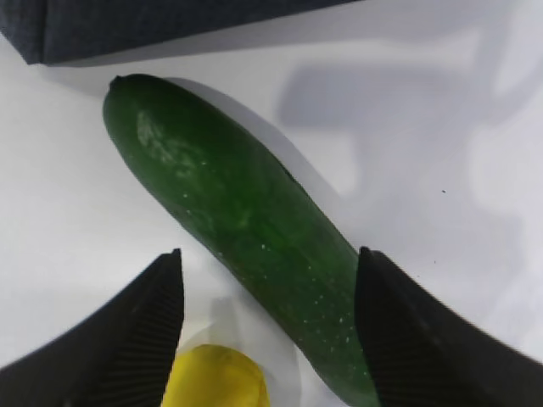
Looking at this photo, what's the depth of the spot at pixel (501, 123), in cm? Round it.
About 23 centimeters
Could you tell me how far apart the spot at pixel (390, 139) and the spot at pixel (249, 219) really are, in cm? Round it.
About 10 centimeters
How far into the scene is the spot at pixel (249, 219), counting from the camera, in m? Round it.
About 0.13 meters
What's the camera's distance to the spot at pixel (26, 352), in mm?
About 143 millimeters
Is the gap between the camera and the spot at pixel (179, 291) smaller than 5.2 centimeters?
No
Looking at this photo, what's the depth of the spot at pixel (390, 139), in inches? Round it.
About 8 inches
